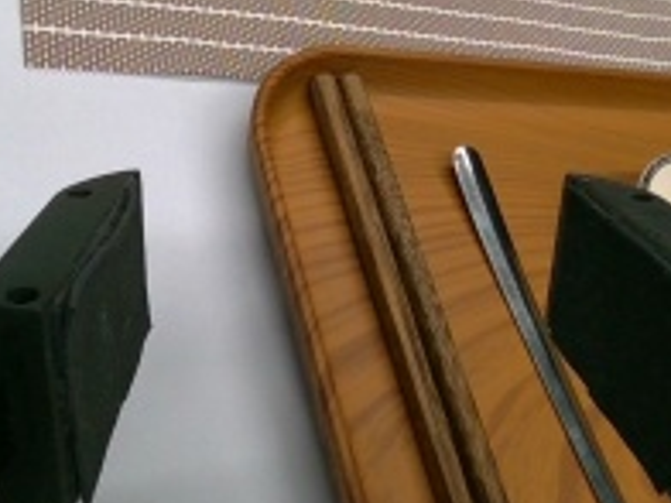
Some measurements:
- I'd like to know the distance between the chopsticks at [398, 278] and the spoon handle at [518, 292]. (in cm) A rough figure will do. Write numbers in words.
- four centimetres
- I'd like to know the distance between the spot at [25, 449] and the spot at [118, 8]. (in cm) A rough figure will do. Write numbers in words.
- fourteen centimetres
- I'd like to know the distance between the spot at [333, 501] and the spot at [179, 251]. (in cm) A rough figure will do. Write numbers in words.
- six centimetres
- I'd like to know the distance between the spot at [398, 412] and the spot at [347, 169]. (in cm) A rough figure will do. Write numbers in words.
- six centimetres
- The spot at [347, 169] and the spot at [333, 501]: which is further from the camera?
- the spot at [347, 169]
